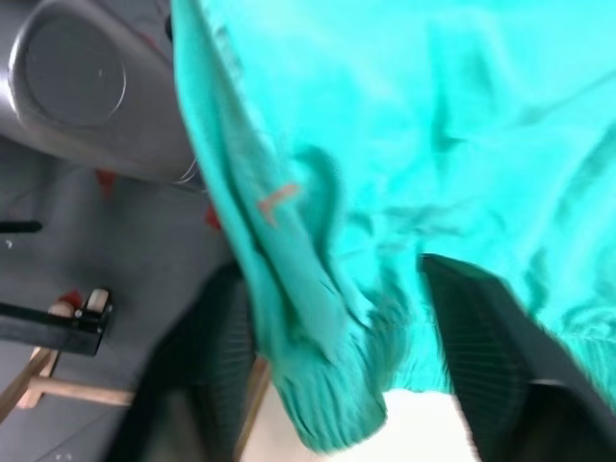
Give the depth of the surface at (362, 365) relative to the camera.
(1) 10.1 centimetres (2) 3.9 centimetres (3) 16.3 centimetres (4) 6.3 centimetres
1
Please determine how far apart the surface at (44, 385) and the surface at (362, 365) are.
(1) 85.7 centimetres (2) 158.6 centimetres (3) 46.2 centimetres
1
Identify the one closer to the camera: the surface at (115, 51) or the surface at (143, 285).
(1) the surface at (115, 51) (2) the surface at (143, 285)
1
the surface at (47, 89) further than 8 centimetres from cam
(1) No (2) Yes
2
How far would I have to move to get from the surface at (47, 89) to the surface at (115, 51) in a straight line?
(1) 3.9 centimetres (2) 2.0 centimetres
1
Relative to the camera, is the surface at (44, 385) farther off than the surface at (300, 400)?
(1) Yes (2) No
1
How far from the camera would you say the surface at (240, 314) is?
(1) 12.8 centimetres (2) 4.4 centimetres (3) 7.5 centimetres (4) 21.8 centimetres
3
